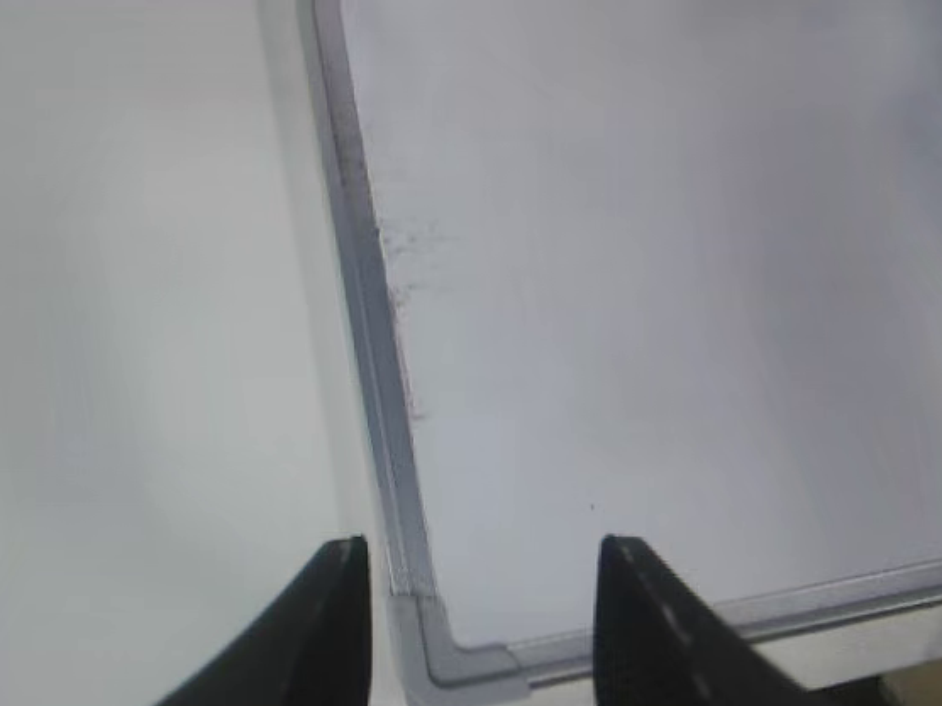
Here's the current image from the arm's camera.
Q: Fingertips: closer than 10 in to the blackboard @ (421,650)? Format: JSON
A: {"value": true}
